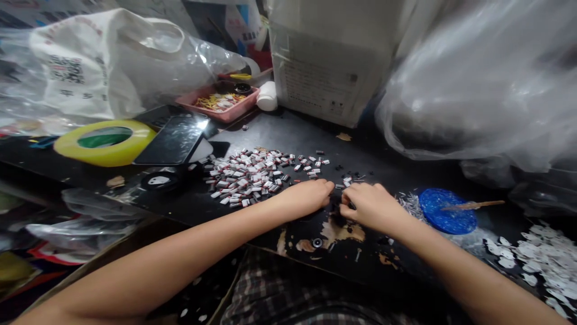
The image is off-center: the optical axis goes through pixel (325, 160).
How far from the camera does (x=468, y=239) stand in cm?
30.4

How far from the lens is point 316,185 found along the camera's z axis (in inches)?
9.98

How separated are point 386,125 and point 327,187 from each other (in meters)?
0.26

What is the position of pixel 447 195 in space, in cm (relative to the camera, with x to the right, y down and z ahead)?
(30.1, 11.3, 35.8)

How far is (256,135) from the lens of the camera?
1.327ft

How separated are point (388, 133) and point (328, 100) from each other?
0.20 metres

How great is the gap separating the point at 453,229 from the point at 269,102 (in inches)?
25.56

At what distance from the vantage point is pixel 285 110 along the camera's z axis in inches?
19.53

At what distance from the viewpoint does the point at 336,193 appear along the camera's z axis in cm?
32.7

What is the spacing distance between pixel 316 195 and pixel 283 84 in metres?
0.42

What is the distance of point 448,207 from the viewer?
0.32 metres

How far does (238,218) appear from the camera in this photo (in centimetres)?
18.8

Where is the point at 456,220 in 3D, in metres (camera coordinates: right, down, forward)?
(0.286, 0.173, 0.317)

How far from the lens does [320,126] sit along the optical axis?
0.48 metres

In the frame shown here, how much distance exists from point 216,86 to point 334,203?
1.902ft

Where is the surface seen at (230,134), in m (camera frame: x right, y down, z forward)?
(-0.257, -0.100, 0.393)

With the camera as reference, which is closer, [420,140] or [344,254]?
[344,254]

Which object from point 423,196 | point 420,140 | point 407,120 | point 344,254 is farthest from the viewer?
point 420,140

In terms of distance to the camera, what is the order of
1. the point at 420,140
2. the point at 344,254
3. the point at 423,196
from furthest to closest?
1. the point at 420,140
2. the point at 423,196
3. the point at 344,254

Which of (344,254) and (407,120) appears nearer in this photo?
(344,254)

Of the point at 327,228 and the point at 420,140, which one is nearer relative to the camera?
the point at 327,228

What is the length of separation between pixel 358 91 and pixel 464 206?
0.43m

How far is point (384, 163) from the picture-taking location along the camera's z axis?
0.41m
